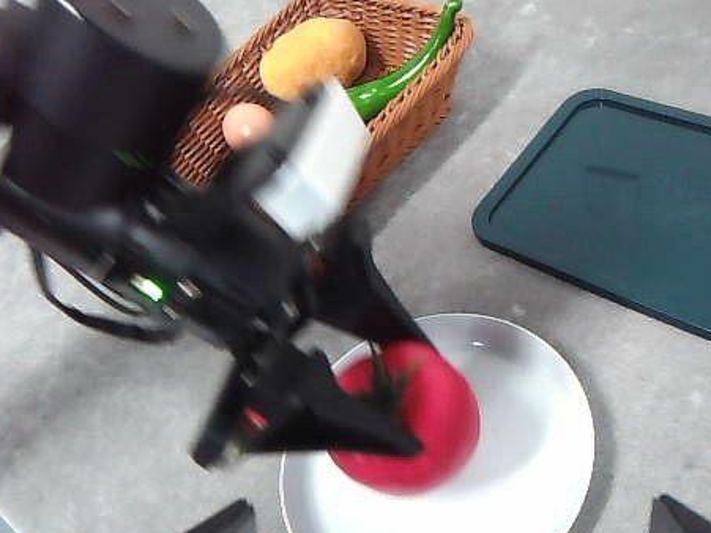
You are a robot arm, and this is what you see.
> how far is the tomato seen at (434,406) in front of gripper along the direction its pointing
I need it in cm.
Approx. 21.0 cm.
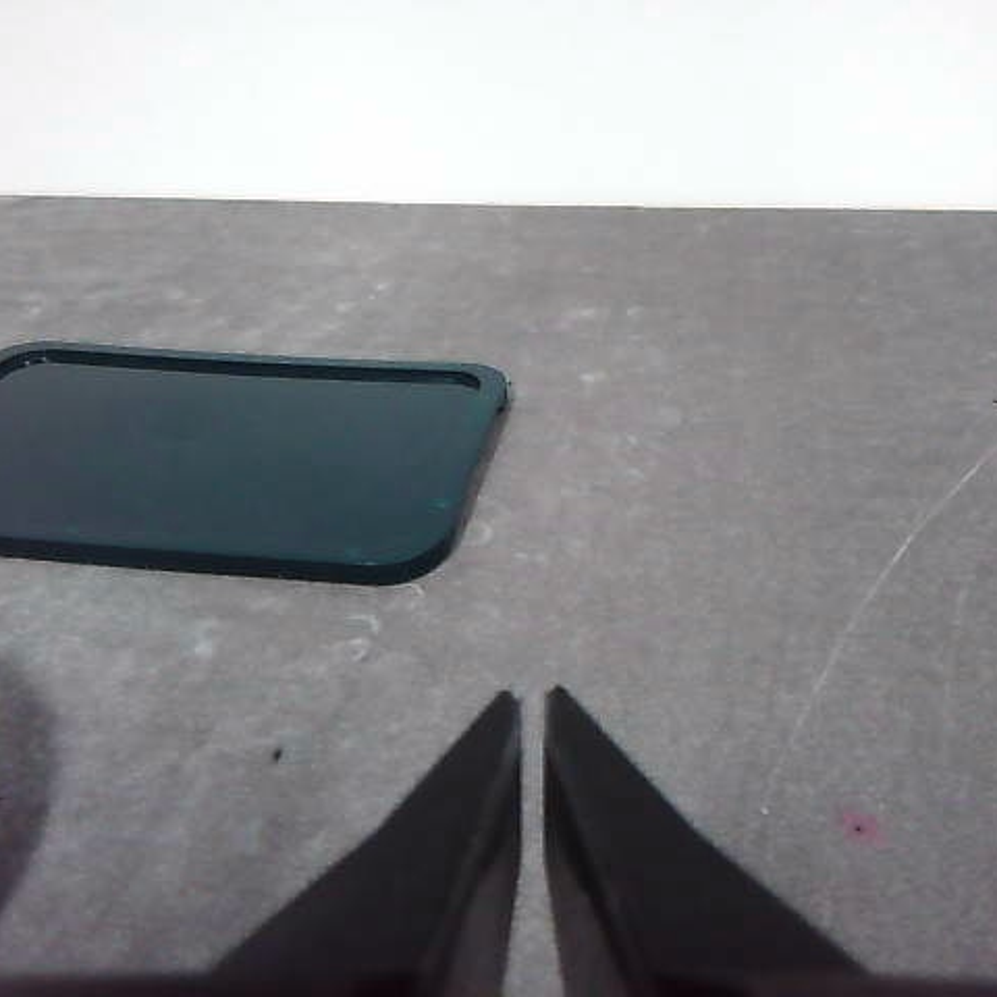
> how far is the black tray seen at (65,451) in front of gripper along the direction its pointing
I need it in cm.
Approx. 28.1 cm.
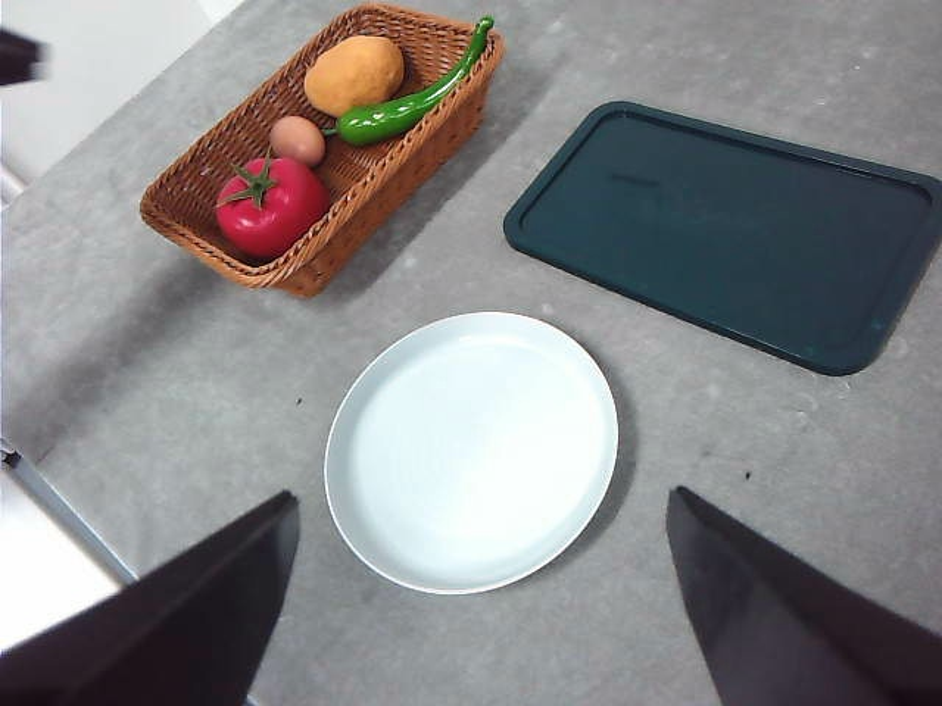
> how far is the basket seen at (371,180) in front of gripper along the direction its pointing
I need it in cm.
Approx. 40.4 cm.
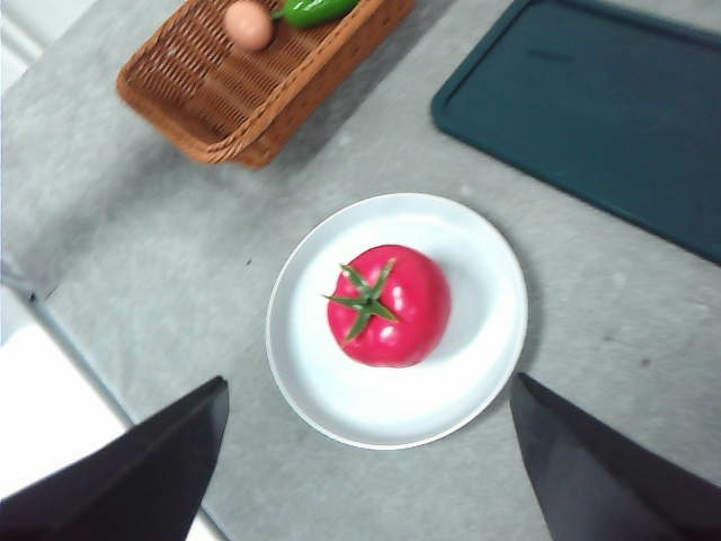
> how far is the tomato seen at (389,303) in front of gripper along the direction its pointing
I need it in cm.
Approx. 17.6 cm.
